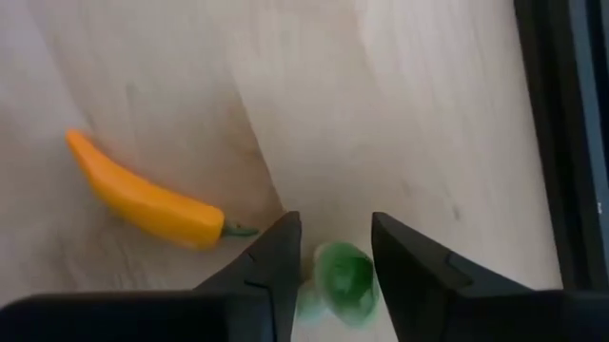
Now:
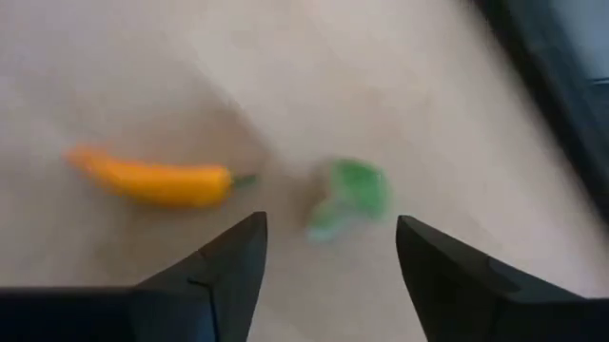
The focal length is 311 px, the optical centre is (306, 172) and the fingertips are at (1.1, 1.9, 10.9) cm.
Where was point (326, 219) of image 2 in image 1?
[308, 308]
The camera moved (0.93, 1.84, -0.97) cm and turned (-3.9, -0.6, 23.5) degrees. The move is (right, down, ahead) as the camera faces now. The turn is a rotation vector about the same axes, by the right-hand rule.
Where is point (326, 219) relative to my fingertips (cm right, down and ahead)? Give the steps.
Same point in image 1: (308, 308)
Lens distortion: small
Corrected for the turn = (308, 308) rotated by (3.9, 0.6, -23.5) degrees = (360, 272)
Shift in y = 272 - 219 = 53 px
Pixels from centre = 272 - 172 = 100 px
Depth = (focal length · move down - pixels from centre · move ahead) / shift = (311 · 1.84 - 100 · (-0.97)) / 53 = (572.24 - (-97)) / 53 = 669.24 / 53 = 12.6 cm
Right of the camera = (x - centre x) · depth / focal length = (326 - 306) · 12.6 / 311 = 0.8 cm
Down from the camera = (y - centre y) · depth / focal length = (219 - 172) · 12.6 / 311 = 1.9 cm
From the fingertips = (right, down, depth) - fingertips = (0.8, 1.9, 12.6) - (1.1, 1.9, 10.9) = (-0.3, 0.0, 1.7) cm
Would the fingertips close on that exact spot? no
